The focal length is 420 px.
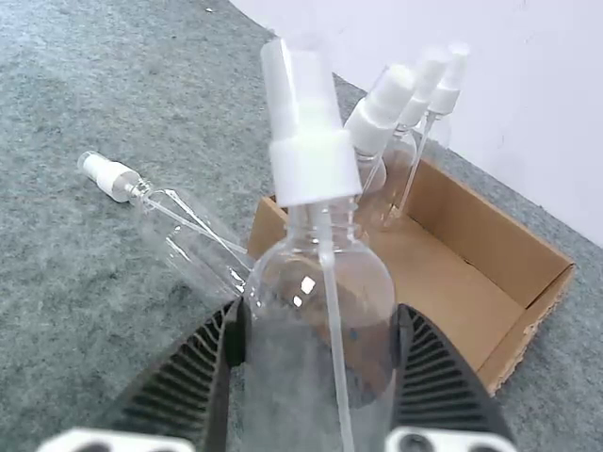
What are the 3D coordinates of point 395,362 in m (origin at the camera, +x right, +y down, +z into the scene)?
(0.024, 0.038, 0.120)

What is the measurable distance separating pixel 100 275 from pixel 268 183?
14.4 cm

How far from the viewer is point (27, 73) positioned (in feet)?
1.186

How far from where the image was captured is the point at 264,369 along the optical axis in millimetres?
120

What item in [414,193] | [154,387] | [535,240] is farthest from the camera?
[414,193]

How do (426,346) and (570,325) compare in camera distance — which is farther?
(570,325)

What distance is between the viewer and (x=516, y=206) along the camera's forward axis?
41.6 centimetres

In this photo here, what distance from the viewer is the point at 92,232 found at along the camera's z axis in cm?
26.7

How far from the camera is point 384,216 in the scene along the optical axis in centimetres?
33.8

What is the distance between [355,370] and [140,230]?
0.675 ft

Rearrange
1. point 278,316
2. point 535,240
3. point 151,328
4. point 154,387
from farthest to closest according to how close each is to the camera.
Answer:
point 535,240
point 151,328
point 278,316
point 154,387

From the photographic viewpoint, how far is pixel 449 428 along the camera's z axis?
3.15 inches

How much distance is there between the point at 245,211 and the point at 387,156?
0.373 feet

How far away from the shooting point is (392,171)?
0.281m

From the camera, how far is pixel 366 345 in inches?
4.60

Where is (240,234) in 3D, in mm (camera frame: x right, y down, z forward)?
(-49, 6, 297)

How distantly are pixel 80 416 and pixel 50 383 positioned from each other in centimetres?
2.3

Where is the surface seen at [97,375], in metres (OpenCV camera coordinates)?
(-0.106, 0.074, 0.211)

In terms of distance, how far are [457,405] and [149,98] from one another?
0.376 meters

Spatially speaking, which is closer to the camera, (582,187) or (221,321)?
(221,321)

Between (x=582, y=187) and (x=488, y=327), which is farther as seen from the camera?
(x=582, y=187)

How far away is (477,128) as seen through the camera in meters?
0.437

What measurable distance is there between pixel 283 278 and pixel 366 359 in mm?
32
